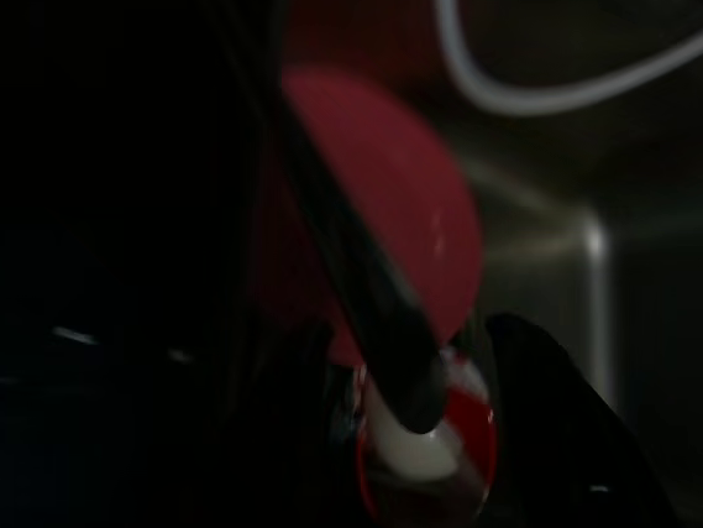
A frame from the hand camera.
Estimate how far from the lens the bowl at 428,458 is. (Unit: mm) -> 303 mm
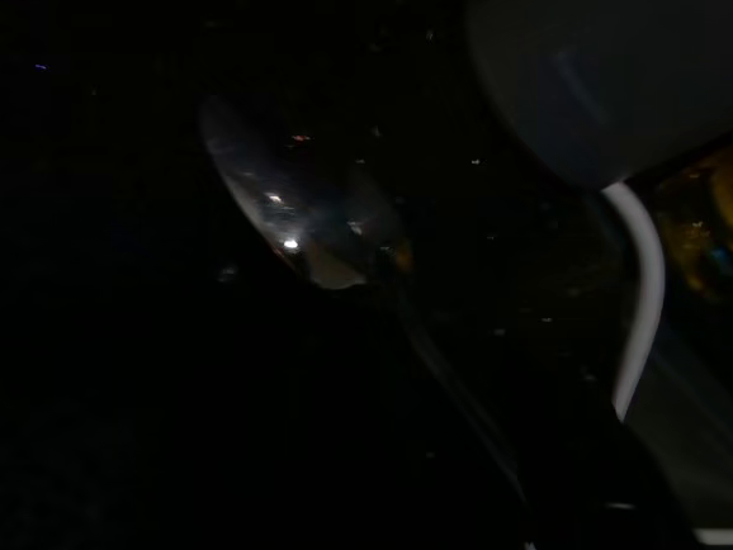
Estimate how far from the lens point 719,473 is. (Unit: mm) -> 350 mm
